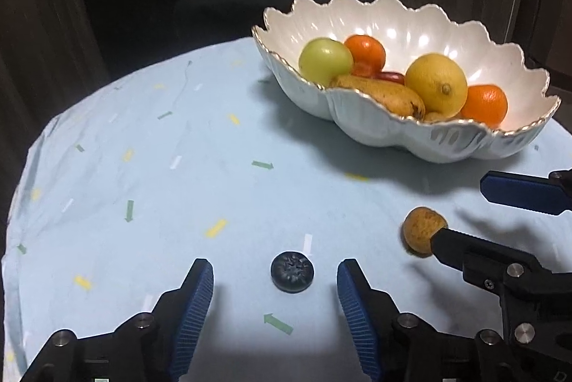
> To carry something from the longan over to the dark blueberry, which direction in the camera image does the arm travel, right or left?
left
> Seen from the camera, does reaching the longan from its right put the hand between the dark blueberry and the longan?
no
> For the bowl at (511, 68) to come late in a sideways sweep across the picture, which side should the sweep start on, right or left?
left
